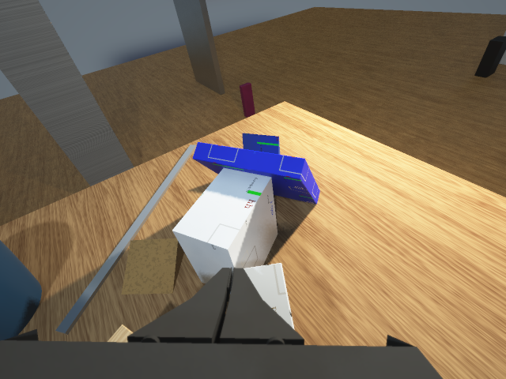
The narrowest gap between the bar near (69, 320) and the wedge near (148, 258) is 1.8 cm.
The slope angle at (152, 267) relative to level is 24°.
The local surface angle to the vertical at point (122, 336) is 90°.
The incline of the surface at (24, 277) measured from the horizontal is 81°.
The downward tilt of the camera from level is 42°.
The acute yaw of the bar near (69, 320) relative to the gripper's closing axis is 77°.
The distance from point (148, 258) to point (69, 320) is 8.1 cm.
